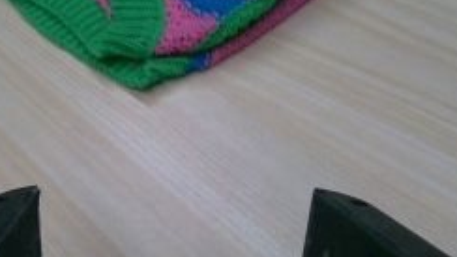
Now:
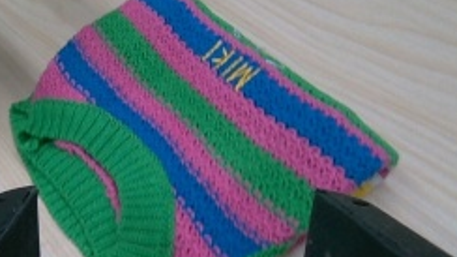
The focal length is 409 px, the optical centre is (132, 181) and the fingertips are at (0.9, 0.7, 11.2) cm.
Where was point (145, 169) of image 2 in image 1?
out of view
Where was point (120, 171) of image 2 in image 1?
out of view
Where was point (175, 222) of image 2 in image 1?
[164, 3]
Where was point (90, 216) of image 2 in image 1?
[81, 21]
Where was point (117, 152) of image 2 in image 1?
out of view
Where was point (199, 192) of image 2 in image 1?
out of view
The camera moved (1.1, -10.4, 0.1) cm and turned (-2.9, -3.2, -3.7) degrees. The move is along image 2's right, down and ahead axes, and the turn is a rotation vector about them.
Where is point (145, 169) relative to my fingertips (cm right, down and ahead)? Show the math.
In image 1: out of view, so can't triangulate
Depth: about 19.0 cm
Right of the camera = (x - centre x) * depth / focal length = (145 - 132) * 19.0 / 409 = 0.6 cm
Down from the camera = (y - centre y) * depth / focal length = (169 - 181) * 19.0 / 409 = -0.6 cm
Offset = (right, down, depth) - fingertips = (0.6, -0.6, 19.0) - (0.9, 0.7, 11.2) = (-0.3, -1.3, 7.8) cm
Between the fingers? no
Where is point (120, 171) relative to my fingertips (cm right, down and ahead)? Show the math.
In image 1: out of view, so can't triangulate
Depth: about 19.5 cm
Right of the camera = (x - centre x) * depth / focal length = (120 - 132) * 19.5 / 409 = -0.6 cm
Down from the camera = (y - centre y) * depth / focal length = (171 - 181) * 19.5 / 409 = -0.5 cm
Offset = (right, down, depth) - fingertips = (-0.6, -0.5, 19.5) - (0.9, 0.7, 11.2) = (-1.5, -1.2, 8.3) cm
Between the fingers? no
